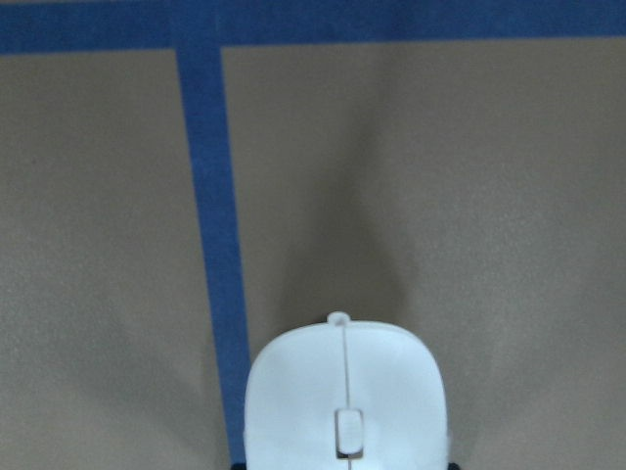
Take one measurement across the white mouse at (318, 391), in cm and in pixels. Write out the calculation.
Actual size ≈ 5.4 cm
Edge pixels: (246, 391), (443, 391)
Apparent size = 443 - 246 = 197 px
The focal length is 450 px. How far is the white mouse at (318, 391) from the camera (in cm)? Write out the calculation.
Distance from the camera = focal length · actual size / apparent size = 450 · 5.4 / 197 = 12.3 cm
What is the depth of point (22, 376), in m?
0.135
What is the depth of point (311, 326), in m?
0.123
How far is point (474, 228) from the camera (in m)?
0.126
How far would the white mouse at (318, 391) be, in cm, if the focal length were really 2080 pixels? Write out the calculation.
Distance from the camera = focal length · actual size / apparent size = 2080 · 5.4 / 197 = 57.0 cm
